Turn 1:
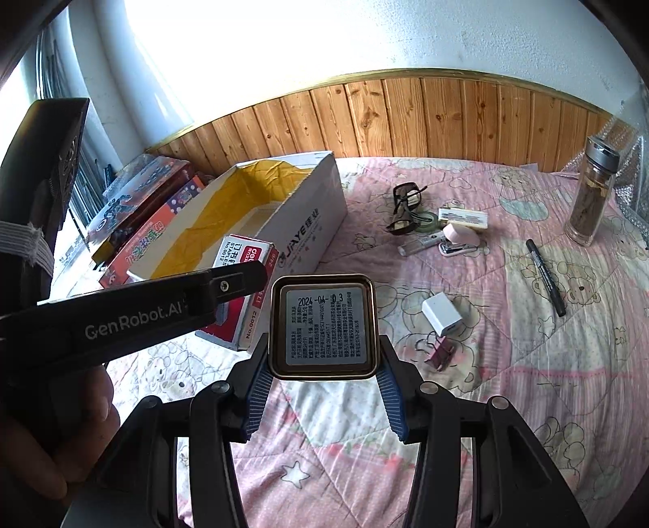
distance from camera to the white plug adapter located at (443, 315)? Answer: 26.2 cm
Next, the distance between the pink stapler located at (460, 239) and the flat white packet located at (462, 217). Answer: 3.8 cm
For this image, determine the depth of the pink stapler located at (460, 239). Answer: 33.0 cm
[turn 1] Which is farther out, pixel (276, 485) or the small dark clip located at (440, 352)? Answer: the small dark clip located at (440, 352)
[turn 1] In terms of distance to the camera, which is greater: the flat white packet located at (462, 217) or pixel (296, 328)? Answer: the flat white packet located at (462, 217)
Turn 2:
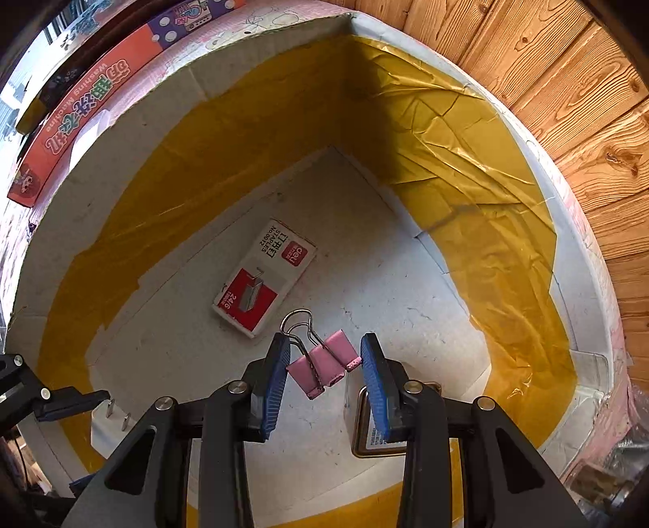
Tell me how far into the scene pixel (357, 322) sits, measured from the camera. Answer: 15.6 cm
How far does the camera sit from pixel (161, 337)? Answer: 14.6 cm
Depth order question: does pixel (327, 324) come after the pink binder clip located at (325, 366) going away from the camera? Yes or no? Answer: yes
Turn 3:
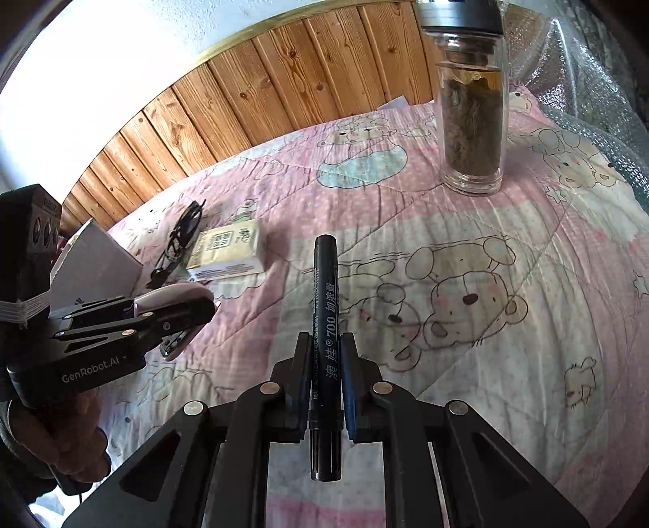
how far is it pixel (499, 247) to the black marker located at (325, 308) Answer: 11.6 cm
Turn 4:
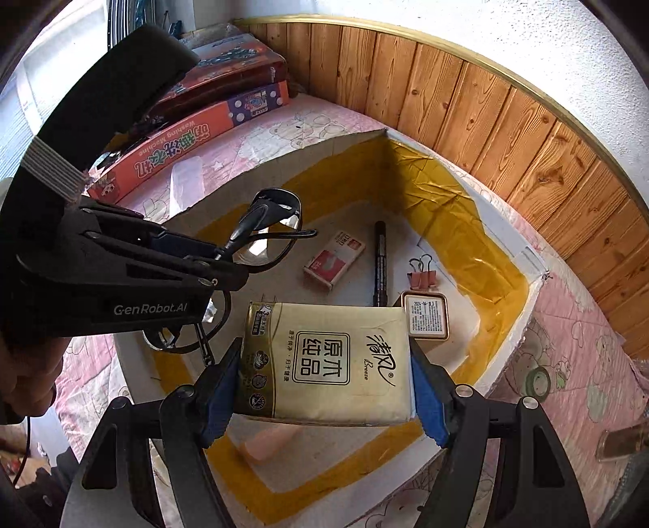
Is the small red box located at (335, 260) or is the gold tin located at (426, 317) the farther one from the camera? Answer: the small red box
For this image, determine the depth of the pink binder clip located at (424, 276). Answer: 26.1 cm
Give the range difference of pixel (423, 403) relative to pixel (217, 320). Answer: -14.2 cm
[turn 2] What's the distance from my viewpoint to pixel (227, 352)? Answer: 14.7 cm
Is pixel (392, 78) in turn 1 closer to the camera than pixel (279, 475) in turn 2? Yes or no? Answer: no
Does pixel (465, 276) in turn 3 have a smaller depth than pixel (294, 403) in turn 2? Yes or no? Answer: yes
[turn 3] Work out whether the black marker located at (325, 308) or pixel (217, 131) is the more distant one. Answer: pixel (217, 131)
